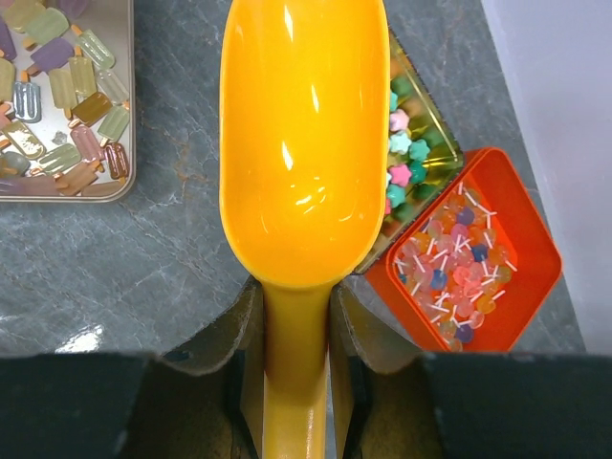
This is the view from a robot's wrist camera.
| distance camera to the surface at column 26, row 291 | 269 millimetres |
| camera proximity the surface at column 280, row 220 vs the surface at column 105, row 73 | the surface at column 280, row 220 |
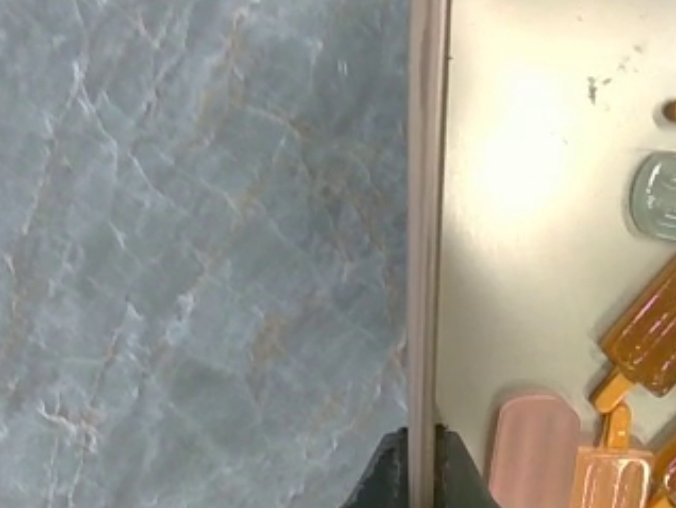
| distance camera to the surface at column 649, row 398 | 171 millimetres |
| camera proximity the surface at column 581, row 224 vs the surface at column 156, row 164 | the surface at column 581, row 224 |
